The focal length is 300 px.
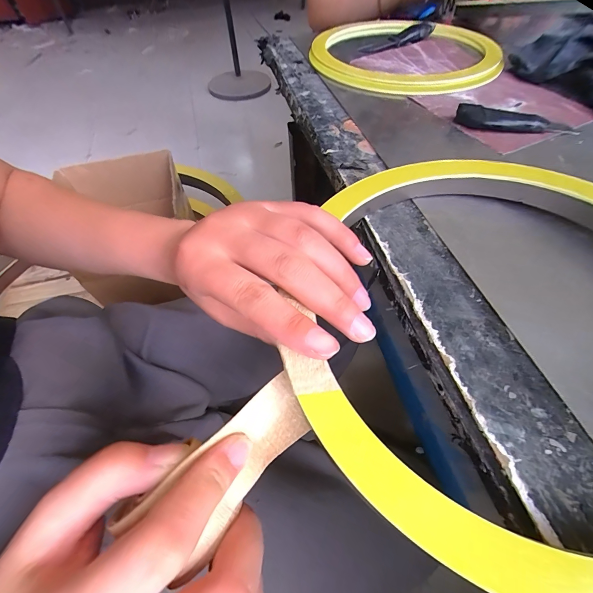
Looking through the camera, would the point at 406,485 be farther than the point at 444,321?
No

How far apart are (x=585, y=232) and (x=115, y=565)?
28.6 cm

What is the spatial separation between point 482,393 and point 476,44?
0.448 m

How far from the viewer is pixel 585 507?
0.111 meters

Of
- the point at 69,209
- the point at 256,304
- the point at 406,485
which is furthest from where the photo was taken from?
the point at 69,209

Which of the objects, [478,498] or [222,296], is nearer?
[222,296]

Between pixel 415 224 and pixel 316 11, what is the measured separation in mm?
922

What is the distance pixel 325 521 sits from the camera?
26.8 cm

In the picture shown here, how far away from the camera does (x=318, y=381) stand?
0.413ft

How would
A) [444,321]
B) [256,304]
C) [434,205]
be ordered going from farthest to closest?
[434,205]
[444,321]
[256,304]

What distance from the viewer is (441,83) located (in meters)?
0.299

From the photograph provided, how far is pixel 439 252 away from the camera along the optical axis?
0.186m

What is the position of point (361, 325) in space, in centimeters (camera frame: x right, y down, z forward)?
(3.1, 1.4, 14.5)

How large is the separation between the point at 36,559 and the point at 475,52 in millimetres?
552

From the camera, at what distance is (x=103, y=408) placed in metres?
0.262

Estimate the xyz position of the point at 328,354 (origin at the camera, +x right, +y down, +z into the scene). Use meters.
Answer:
(0.013, 0.024, 0.122)

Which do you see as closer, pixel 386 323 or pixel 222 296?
pixel 222 296

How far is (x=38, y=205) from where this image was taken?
10.02 inches

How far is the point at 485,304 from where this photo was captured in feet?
0.534

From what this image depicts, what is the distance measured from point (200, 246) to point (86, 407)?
0.672 ft

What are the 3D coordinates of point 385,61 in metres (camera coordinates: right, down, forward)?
(0.102, -0.269, 0.340)

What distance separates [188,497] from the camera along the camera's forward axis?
0.104 metres
